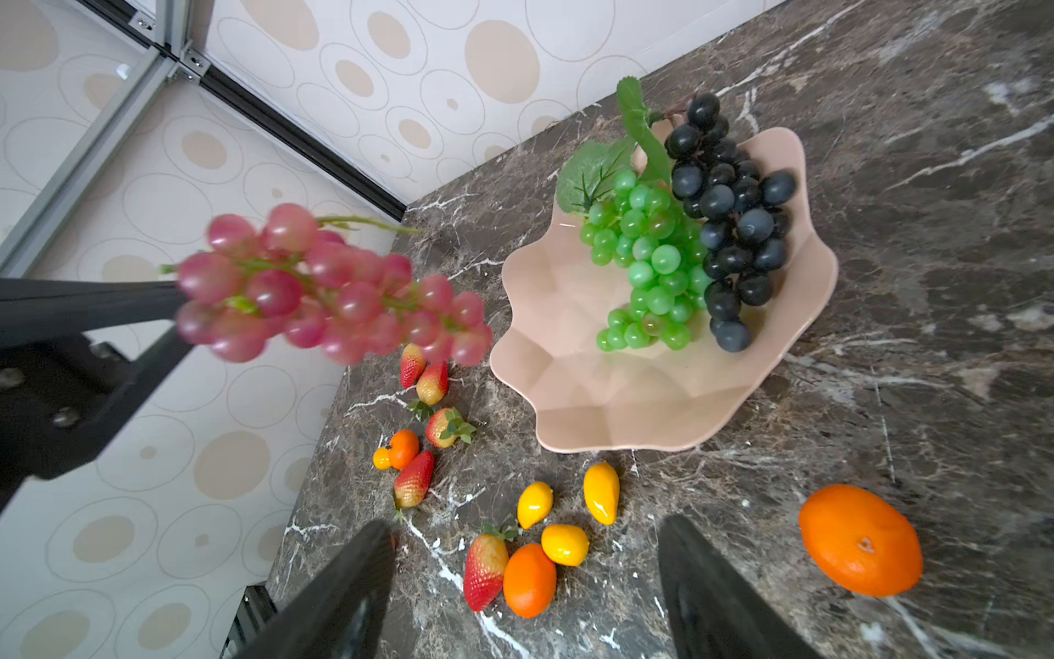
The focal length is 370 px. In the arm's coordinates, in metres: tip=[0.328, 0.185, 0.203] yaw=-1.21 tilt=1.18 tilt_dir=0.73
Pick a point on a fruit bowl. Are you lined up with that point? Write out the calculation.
Fruit bowl: at (653, 396)
Going straight down, the gripper lands at: (735, 561)
Offset right in the picture ≈ -0.019 m
Offset up in the picture ≈ 0.093 m
Picture right, in the arm's axes = (cos(yaw), sin(yaw)) = (cos(-1.21), sin(-1.21)) = (0.353, -0.936)
Picture up, in the arm's axes = (-sin(yaw), cos(yaw)) = (0.936, 0.353)
Move = offset right × picture right + offset up × picture up = -0.019 × (0.353, -0.936) + 0.093 × (0.936, 0.353) = (0.080, 0.051) m
Goal = tip + move = (0.328, 0.185) + (0.080, 0.051) = (0.408, 0.236) m
Length of the move = √(0.080² + 0.051²) = 0.095 m
Lined up (within 0.02 m)? 0.095 ≥ 0.02, so no
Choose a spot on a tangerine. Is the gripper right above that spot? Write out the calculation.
Tangerine: at (862, 541)
Going straight down, the gripper lands at: (735, 561)
Offset right in the picture ≈ 0.063 m
Offset up in the picture ≈ 0.004 m
Picture right, in the arm's axes = (cos(yaw), sin(yaw)) = (cos(-1.21), sin(-1.21)) = (0.353, -0.936)
Picture up, in the arm's axes = (-sin(yaw), cos(yaw)) = (0.936, 0.353)
Move = offset right × picture right + offset up × picture up = 0.063 × (0.353, -0.936) + 0.004 × (0.936, 0.353) = (0.026, -0.058) m
Goal = tip + move = (0.328, 0.185) + (0.026, -0.058) = (0.354, 0.127) m
Length of the move = √(0.026² + (-0.058)²) = 0.064 m
Lined up (within 0.02 m)? 0.064 ≥ 0.02, so no
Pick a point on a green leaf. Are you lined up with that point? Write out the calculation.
Green leaf: at (631, 97)
Going straight down, the gripper lands at: (735, 561)
Offset right in the picture ≈ 0.043 m, after correcting for the viewing angle (in raw pixels, the point is left of the landing spot)
Offset up in the picture ≈ 0.235 m
Picture right, in the arm's axes = (cos(yaw), sin(yaw)) = (cos(-1.21), sin(-1.21)) = (0.353, -0.936)
Picture up, in the arm's axes = (-sin(yaw), cos(yaw)) = (0.936, 0.353)
Move = offset right × picture right + offset up × picture up = 0.043 × (0.353, -0.936) + 0.235 × (0.936, 0.353) = (0.235, 0.043) m
Goal = tip + move = (0.328, 0.185) + (0.235, 0.043) = (0.563, 0.228) m
Length of the move = √(0.235² + 0.043²) = 0.239 m
Lined up (within 0.02 m)? 0.239 ≥ 0.02, so no
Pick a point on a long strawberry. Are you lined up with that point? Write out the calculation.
Long strawberry: at (488, 554)
Going straight down, the gripper lands at: (735, 561)
Offset right in the picture ≈ -0.175 m
Offset up in the picture ≈ 0.008 m
Picture right, in the arm's axes = (cos(yaw), sin(yaw)) = (cos(-1.21), sin(-1.21)) = (0.353, -0.936)
Picture up, in the arm's axes = (-sin(yaw), cos(yaw)) = (0.936, 0.353)
Move = offset right × picture right + offset up × picture up = -0.175 × (0.353, -0.936) + 0.008 × (0.936, 0.353) = (-0.054, 0.167) m
Goal = tip + move = (0.328, 0.185) + (-0.054, 0.167) = (0.274, 0.352) m
Length of the move = √((-0.054)² + 0.167²) = 0.176 m
Lined up (within 0.02 m)? 0.176 ≥ 0.02, so no
